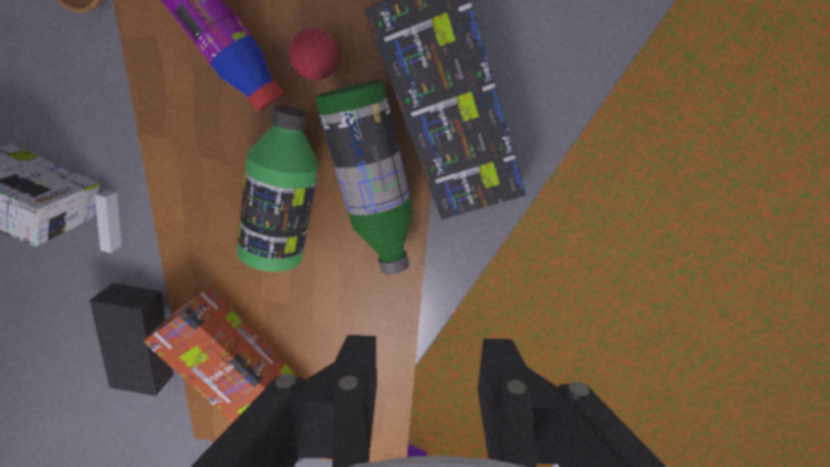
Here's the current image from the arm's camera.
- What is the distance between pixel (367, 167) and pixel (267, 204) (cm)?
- 10.0 centimeters.
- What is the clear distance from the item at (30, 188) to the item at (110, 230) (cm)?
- 0.8 centimeters.
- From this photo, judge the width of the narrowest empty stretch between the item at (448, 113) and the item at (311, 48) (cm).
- 3.7 centimeters.
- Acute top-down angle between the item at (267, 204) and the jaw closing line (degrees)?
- 77°.
